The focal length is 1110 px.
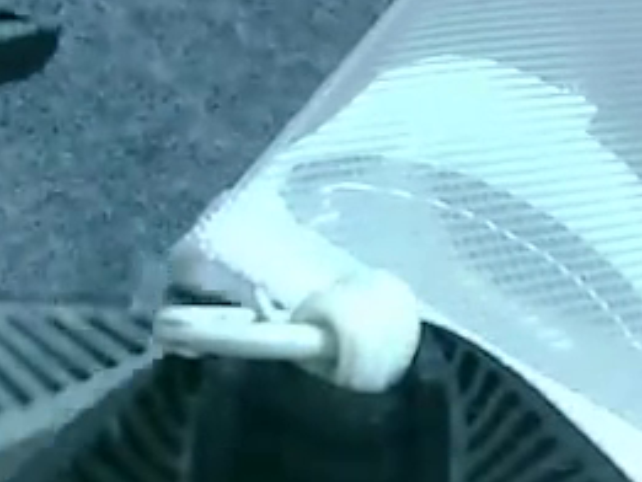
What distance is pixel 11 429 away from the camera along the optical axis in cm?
11.5

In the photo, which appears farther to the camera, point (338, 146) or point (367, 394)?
point (338, 146)

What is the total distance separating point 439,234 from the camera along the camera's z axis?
23.1 cm

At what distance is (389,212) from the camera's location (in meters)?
0.23

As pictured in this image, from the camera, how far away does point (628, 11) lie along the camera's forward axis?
24.4 cm

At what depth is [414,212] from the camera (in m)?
0.23

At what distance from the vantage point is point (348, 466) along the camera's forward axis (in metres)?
0.11

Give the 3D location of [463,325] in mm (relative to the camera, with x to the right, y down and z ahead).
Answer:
(29, 17, 225)

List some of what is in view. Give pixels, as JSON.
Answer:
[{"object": "white ring", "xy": [298, 333]}]

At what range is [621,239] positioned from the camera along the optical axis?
0.750ft

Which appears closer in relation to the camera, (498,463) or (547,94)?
(498,463)

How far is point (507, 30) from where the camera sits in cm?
24.4

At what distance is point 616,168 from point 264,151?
76mm

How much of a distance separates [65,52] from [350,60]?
2.50 inches

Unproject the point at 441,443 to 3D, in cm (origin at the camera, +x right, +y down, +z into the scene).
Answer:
(1.2, 2.0, 11.2)

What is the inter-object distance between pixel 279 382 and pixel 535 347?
12.1 cm
